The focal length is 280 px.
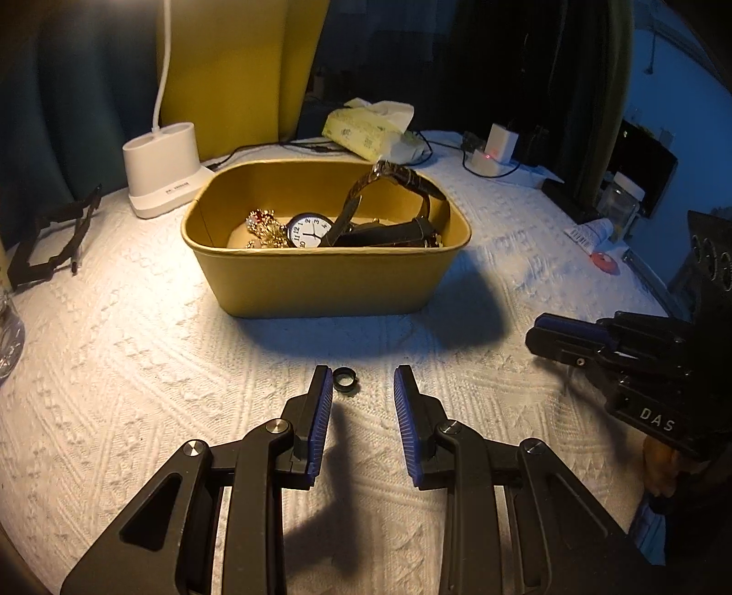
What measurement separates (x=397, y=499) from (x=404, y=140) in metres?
0.36

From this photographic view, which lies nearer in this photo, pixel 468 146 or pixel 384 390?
pixel 384 390

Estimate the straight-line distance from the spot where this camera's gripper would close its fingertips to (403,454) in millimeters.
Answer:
44

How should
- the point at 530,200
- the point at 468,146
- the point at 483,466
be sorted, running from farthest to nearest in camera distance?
the point at 468,146 → the point at 530,200 → the point at 483,466

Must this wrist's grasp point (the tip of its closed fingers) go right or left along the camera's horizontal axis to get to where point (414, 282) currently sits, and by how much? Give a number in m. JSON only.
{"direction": "right", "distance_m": 0.028}

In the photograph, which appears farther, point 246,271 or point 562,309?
point 562,309

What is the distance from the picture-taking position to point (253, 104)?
29.4 cm

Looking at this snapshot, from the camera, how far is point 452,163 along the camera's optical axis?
397mm

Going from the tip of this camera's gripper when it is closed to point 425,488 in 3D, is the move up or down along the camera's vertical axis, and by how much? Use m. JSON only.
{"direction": "down", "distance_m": 0.020}

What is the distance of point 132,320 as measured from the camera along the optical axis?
13.8 cm

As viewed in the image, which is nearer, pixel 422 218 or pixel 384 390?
pixel 384 390

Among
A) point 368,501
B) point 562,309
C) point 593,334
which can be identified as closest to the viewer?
point 368,501

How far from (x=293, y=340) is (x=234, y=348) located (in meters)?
0.03

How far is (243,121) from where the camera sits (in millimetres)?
308

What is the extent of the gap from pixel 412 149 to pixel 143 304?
34.3 cm

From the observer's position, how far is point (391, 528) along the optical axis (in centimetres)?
9.1

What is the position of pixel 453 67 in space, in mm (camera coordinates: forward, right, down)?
(477, 215, -551)

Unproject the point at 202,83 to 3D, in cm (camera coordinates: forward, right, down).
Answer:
(22.9, -19.9, -26.8)

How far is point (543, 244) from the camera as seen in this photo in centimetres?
26.6

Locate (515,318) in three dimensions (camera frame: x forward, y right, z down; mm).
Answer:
(185, 111, 14)

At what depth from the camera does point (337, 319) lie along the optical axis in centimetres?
16.6

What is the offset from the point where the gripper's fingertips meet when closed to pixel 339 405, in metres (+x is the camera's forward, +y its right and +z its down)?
(0.000, -0.011, 0.017)

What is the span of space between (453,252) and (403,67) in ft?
1.73

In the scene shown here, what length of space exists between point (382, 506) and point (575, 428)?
12.9cm

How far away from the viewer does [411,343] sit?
16.0cm

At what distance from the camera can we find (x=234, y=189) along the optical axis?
7.24 inches

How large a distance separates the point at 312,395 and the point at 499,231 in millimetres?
258
